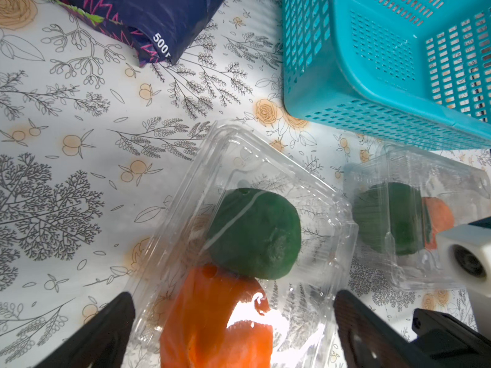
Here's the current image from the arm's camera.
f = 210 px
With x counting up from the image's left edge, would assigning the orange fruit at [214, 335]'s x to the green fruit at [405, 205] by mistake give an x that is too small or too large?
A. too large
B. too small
B.
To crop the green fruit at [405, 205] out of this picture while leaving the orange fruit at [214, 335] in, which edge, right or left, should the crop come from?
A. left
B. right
B.
